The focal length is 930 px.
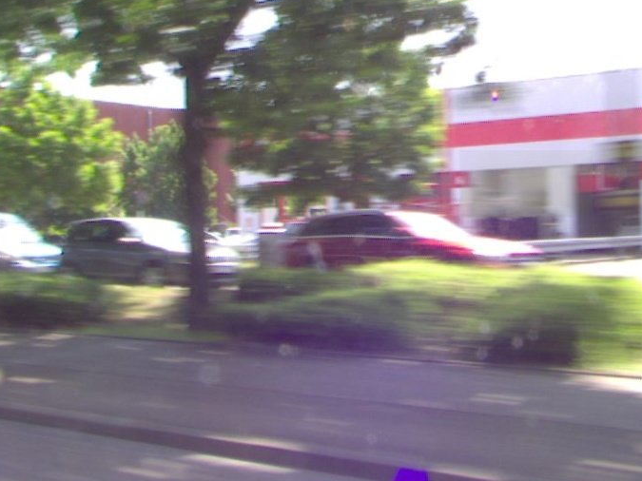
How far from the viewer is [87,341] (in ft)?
39.6

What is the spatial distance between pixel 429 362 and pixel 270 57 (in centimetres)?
514

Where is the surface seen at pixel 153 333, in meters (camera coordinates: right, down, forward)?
(-2.05, 1.13, 12.20)

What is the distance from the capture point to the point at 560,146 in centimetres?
3715

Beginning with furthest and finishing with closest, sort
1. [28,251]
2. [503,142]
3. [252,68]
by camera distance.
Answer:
[503,142] → [28,251] → [252,68]

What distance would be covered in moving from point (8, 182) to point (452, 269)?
2721cm

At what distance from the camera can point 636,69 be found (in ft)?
114

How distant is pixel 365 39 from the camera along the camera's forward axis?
36.1ft

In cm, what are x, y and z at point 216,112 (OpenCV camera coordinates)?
(-138, -169, 1316)

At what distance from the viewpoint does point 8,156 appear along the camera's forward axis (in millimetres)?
35407

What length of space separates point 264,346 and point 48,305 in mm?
4179

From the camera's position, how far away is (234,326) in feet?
36.9

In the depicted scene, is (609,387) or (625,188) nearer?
(609,387)

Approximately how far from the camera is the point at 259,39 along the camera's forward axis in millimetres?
12877

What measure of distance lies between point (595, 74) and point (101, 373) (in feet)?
99.6

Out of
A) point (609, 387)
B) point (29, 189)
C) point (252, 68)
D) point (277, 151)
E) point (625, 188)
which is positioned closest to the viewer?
point (609, 387)

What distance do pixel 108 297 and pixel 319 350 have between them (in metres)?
5.73

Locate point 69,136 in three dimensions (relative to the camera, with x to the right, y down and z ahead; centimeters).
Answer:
(-906, -370, 3612)

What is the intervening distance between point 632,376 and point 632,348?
0.87 m

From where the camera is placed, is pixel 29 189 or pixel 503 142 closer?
pixel 29 189

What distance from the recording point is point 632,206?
36.4 feet

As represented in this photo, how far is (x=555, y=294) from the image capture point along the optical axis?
9.75 m

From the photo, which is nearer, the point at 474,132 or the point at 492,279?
the point at 492,279
